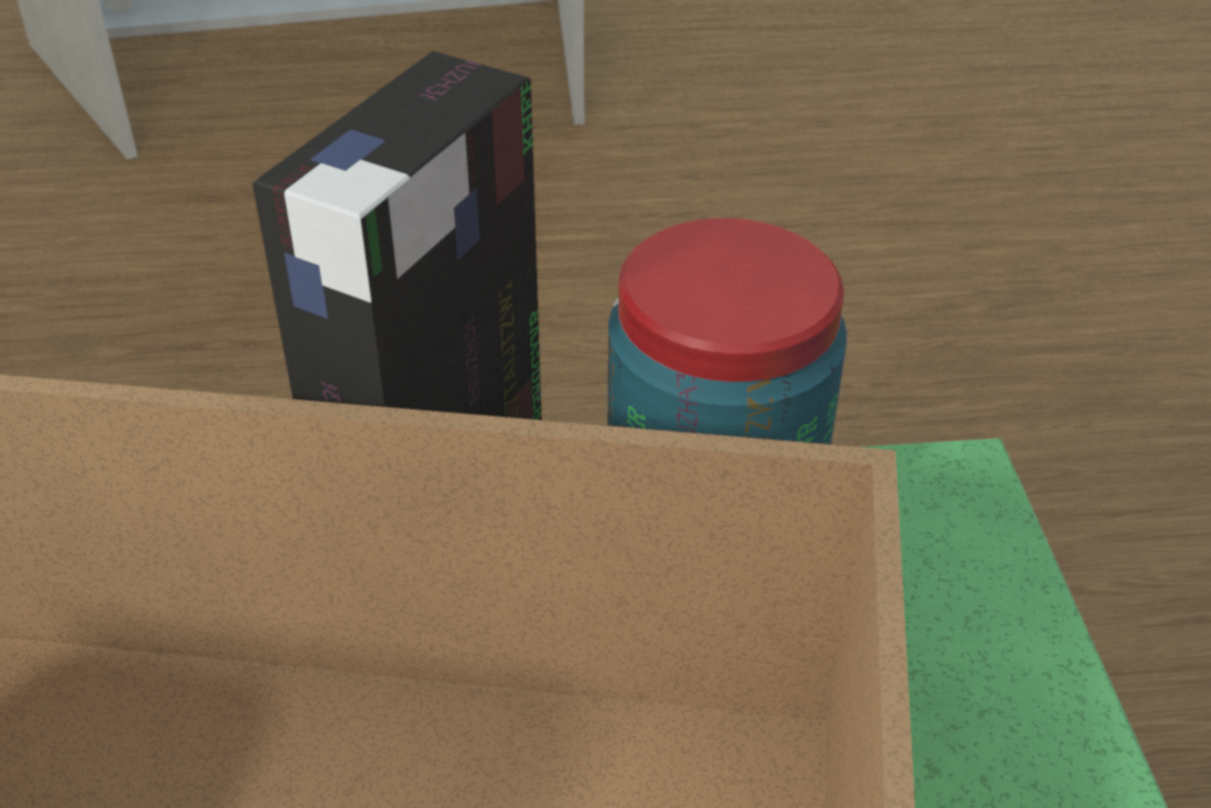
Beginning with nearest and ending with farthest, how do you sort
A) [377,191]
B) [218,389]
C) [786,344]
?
[377,191] → [786,344] → [218,389]

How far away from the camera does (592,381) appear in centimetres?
154.6

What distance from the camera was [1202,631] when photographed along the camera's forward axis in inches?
50.59

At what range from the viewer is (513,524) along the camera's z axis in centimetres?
41.8

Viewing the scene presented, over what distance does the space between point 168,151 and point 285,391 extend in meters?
0.554

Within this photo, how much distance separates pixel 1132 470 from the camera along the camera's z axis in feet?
4.740

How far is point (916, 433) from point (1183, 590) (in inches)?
12.09

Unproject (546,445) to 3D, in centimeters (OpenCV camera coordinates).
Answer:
(-1.7, 1.2, 39.4)

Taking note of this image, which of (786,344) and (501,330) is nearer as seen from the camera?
(786,344)

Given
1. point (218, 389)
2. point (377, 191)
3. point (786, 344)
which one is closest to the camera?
point (377, 191)

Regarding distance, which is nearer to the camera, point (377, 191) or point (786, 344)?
point (377, 191)

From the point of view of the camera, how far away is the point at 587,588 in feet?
1.419

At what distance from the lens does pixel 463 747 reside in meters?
0.453

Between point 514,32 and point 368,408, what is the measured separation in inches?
73.49

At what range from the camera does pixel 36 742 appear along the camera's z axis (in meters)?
0.454

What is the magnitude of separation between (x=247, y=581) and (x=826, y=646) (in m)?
0.186

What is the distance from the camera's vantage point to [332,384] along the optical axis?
41.5cm

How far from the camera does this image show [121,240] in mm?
1744

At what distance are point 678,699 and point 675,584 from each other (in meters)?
0.057

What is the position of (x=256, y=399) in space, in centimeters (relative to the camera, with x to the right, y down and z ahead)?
(-10.1, -0.1, 40.3)

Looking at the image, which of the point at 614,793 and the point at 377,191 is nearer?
the point at 377,191

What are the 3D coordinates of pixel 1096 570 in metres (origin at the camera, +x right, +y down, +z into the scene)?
(0.471, 0.160, 1.340)

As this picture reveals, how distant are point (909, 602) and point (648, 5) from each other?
1.885 meters
